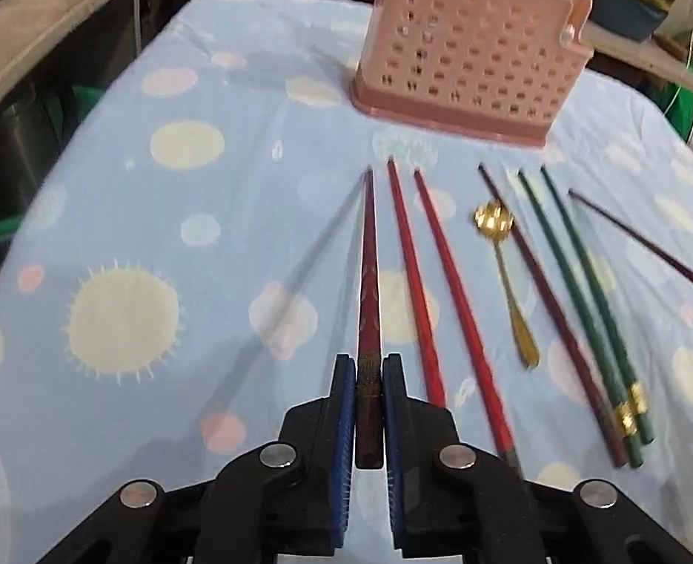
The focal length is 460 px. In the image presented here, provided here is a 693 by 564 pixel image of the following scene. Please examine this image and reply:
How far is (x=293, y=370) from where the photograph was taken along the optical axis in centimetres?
21.3

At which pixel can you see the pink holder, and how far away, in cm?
[468, 64], 31.4 cm

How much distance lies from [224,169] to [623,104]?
0.548 metres

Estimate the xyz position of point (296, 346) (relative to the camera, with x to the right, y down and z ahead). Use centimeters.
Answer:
(-2.4, 3.2, 22.1)

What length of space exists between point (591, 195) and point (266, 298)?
28.9 centimetres

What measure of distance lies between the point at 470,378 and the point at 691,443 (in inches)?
6.56

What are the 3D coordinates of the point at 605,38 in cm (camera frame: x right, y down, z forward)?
(46.9, -43.3, 64.2)

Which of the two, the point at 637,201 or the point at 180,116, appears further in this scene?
the point at 637,201

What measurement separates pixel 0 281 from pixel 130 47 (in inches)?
22.32

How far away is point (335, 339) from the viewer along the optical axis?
227 millimetres

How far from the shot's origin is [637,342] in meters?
0.261

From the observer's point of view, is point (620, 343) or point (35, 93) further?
point (35, 93)

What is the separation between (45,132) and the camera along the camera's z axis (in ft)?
1.627

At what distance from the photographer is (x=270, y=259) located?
0.248 meters

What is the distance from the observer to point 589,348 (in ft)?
0.828

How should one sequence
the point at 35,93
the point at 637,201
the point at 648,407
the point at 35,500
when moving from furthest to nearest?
the point at 35,93 > the point at 637,201 > the point at 648,407 > the point at 35,500

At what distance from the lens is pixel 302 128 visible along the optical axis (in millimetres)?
320

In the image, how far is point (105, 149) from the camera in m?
0.274
